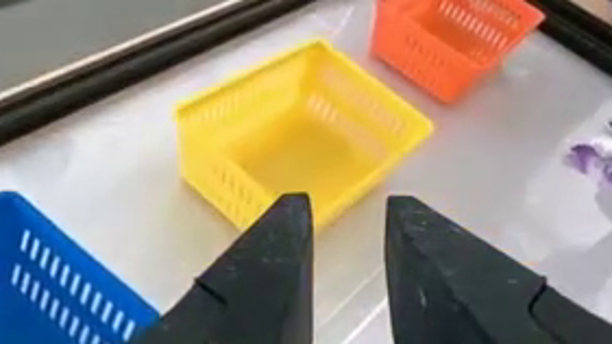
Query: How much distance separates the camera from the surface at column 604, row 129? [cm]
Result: Approximately 65.0 cm
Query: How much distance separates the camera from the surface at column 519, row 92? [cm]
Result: Approximately 65.2 cm
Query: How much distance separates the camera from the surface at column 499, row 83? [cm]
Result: Approximately 65.1 cm
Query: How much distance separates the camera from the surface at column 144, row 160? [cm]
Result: Approximately 46.4 cm
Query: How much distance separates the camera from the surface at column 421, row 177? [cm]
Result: Approximately 53.1 cm
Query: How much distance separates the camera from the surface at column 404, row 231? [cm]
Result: Approximately 9.3 cm
